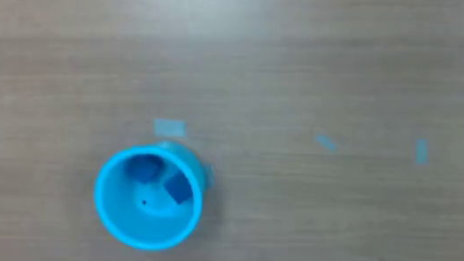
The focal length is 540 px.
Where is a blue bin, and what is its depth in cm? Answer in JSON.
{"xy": [150, 216], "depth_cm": 56.9}
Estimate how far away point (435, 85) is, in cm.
52.0
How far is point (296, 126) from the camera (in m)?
0.542
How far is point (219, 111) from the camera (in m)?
0.545
